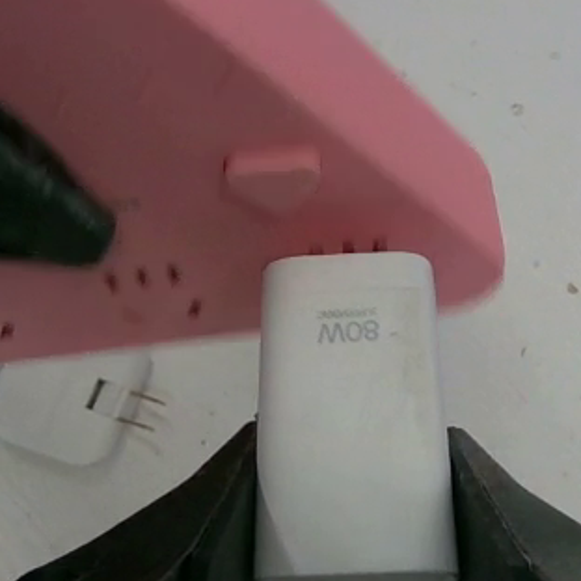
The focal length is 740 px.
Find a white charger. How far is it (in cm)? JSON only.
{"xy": [356, 546], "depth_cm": 10.8}
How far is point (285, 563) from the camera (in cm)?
10.8
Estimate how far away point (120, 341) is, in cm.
16.3
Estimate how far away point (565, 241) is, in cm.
40.2
